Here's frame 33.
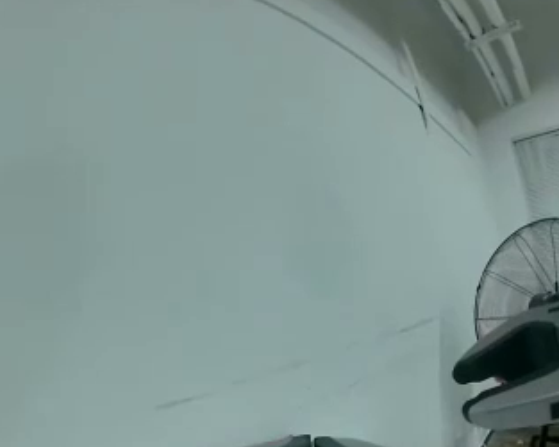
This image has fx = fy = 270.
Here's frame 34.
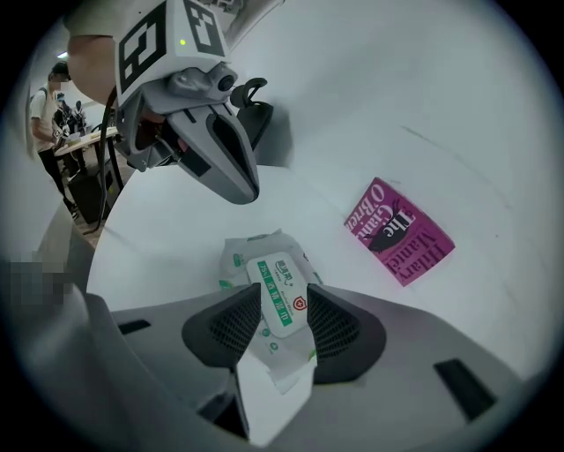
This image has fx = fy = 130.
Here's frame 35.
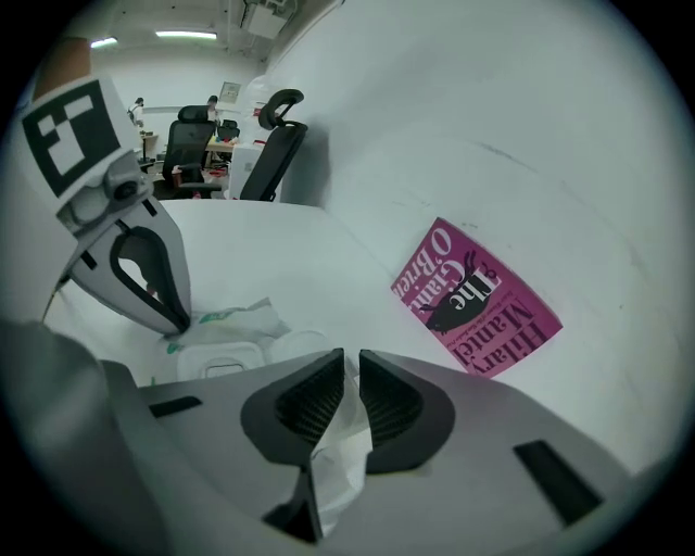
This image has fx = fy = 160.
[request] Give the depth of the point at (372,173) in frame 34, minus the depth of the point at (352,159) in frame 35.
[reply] -103 millimeters.
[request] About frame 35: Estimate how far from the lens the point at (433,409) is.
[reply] 54 millimeters.
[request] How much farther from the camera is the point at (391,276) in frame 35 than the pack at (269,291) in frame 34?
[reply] 222 millimeters.
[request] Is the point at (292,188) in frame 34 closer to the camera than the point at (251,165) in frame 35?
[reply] Yes.
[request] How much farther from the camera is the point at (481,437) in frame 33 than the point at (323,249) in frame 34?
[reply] 748 millimeters.
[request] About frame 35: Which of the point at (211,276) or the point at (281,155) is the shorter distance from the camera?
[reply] The point at (211,276).
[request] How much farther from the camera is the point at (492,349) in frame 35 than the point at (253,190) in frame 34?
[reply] 63 millimeters.
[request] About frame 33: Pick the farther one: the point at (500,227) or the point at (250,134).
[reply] The point at (500,227).
